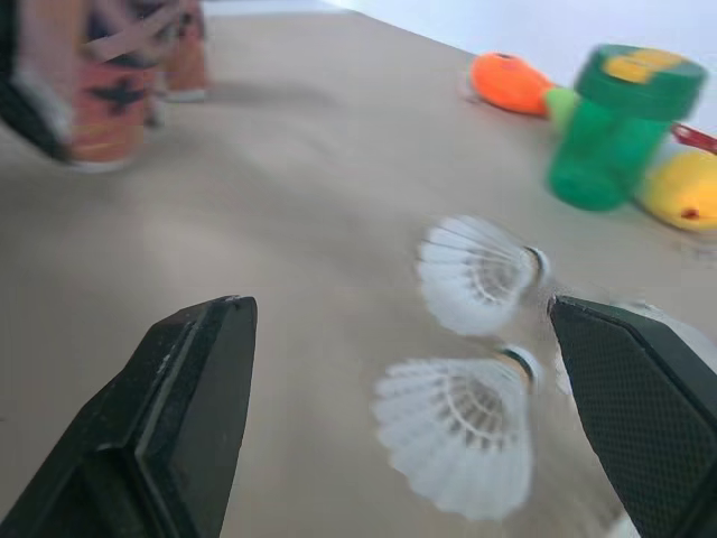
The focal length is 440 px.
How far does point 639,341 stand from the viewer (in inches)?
2.84

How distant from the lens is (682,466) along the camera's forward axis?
2.39 inches

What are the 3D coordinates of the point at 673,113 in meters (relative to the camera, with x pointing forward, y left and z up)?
(0.298, -0.214, 0.107)

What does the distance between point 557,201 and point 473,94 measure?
0.23 meters

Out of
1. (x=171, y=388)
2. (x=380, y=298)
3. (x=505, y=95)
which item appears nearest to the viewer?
(x=171, y=388)

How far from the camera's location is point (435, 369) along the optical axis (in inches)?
8.05

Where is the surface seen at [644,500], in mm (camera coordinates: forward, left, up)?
(68, -45, -36)

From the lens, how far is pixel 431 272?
10.07 inches

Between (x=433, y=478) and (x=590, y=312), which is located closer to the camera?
(x=590, y=312)

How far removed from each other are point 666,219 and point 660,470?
34.0 centimetres

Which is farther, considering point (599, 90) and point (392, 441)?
point (599, 90)

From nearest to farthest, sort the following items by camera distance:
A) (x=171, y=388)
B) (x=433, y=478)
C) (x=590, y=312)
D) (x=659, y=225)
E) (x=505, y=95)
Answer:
(x=171, y=388) < (x=590, y=312) < (x=433, y=478) < (x=659, y=225) < (x=505, y=95)

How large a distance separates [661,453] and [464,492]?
114 millimetres

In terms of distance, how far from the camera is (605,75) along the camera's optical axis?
0.965 feet

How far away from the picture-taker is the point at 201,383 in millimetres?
65

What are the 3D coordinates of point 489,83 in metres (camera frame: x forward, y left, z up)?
(0.492, -0.144, 0.209)

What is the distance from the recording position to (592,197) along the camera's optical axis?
13.59 inches

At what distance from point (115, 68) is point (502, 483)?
30.3cm

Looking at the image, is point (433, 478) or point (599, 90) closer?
point (433, 478)

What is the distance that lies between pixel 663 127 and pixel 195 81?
0.40 metres

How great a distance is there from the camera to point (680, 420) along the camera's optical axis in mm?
61

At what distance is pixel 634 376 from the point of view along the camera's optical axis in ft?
0.23
